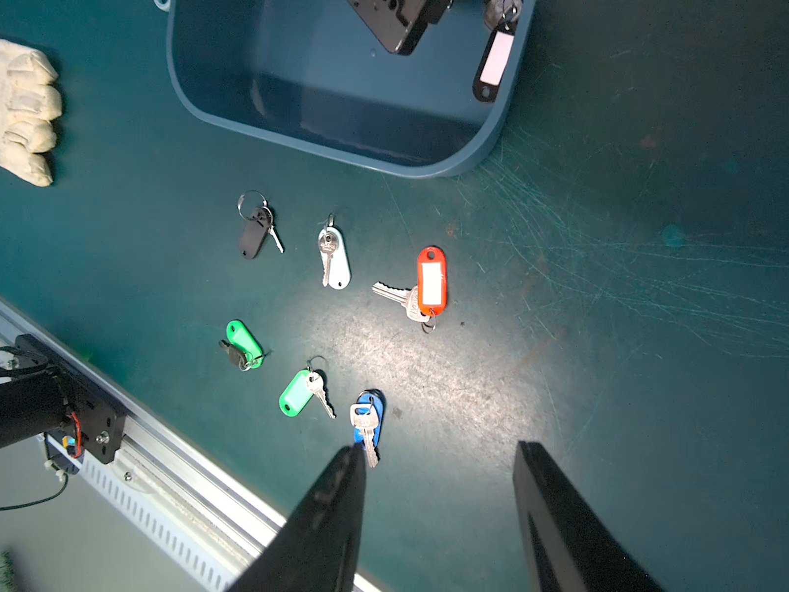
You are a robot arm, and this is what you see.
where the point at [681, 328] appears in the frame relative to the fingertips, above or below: Above.
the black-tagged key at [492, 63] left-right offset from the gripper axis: Right by 3.5 cm.
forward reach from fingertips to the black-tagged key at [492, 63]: 19.9 cm.
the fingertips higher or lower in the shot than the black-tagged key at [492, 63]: Lower.
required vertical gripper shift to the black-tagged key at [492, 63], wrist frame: Up by 11.3 cm.
